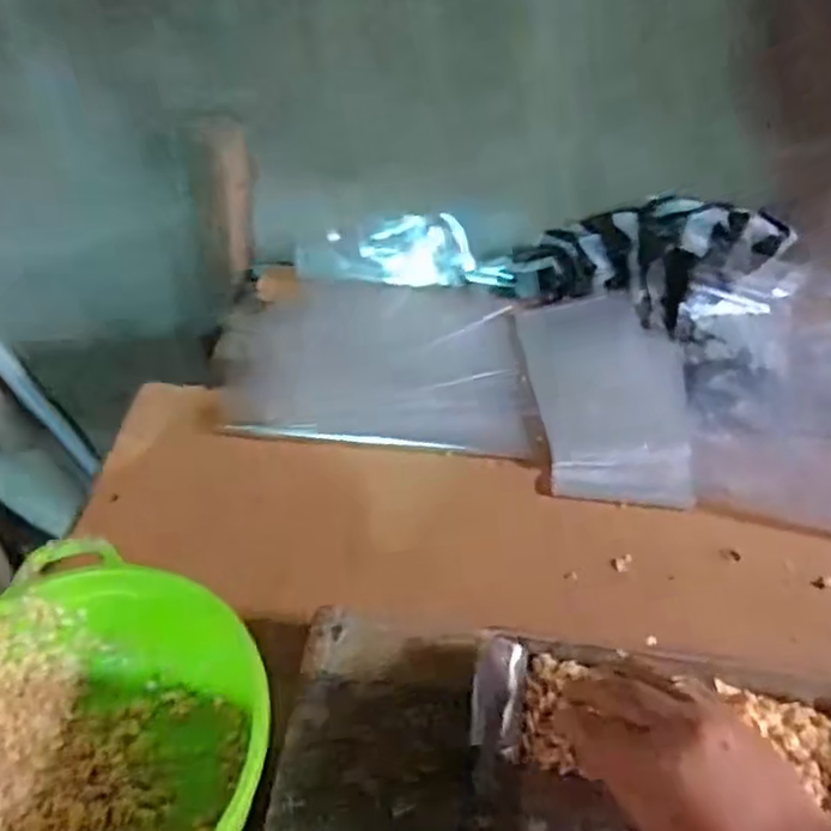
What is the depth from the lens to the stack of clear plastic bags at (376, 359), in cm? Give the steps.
Edge pixels: (212, 359), (532, 391)
Actual size across the line of sight ≈ 30.4 cm
Apparent size = sqrt((532 - 212)^2 + (391 - 359)^2) = 322 px
Focal length ≈ 800 px
Depth = focal length * actual size / apparent size = 800 * 30.4 / 322 = 75.5 cm
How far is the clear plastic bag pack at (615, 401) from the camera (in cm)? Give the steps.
Edge pixels: (604, 294), (605, 501)
Actual size across the line of sight ≈ 18.6 cm
Apparent size = sqrt((605 - 604)^2 + (501 - 294)^2) = 207 px
Depth = focal length * actual size / apparent size = 800 * 18.6 / 207 = 71.9 cm
